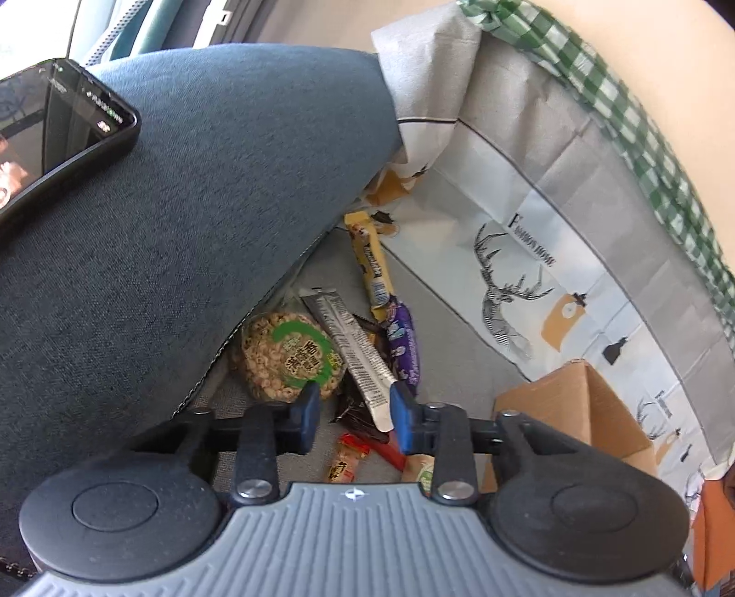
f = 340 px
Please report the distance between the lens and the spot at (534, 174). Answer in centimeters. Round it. Somewhere near 47 cm.
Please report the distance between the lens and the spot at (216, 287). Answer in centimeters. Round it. Somewhere near 14 cm.
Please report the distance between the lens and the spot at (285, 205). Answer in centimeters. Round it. Somewhere near 18 cm.
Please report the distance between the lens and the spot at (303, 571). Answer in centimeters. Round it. Somewhere near 4 cm.
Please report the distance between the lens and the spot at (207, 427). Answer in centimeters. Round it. Somewhere near 9 cm.
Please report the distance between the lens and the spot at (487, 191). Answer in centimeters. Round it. Somewhere near 48 cm.
